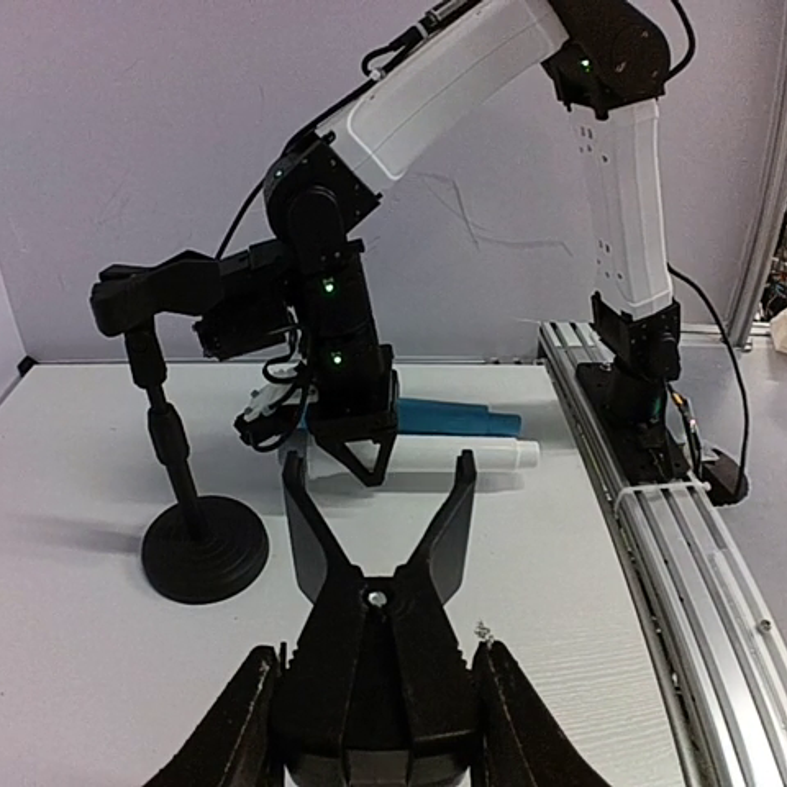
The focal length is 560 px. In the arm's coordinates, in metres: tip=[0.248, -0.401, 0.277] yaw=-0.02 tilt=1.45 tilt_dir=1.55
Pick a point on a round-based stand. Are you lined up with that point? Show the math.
Round-based stand: at (205, 569)
Going straight down, the gripper lands at: (376, 672)
Gap right in the image ~ -0.143 m
Gap up in the image ~ 0.220 m
Image right, in the arm's axes = (cos(yaw), sin(yaw)) = (cos(-0.02), sin(-0.02)) = (1.000, -0.020)
Image up, in the arm's axes = (-sin(yaw), cos(yaw)) = (0.020, 1.000)
Move = gap right * image right + gap up * image up = -0.143 * (1.000, -0.020) + 0.220 * (0.020, 1.000) = (-0.139, 0.223) m
Target = tip + move = (0.248, -0.401) + (-0.139, 0.223) = (0.109, -0.178) m
Distance to move = sqrt((-0.139)**2 + 0.223**2) = 0.263 m
Lined up (within 0.02 m)? 0.263 >= 0.02, so no
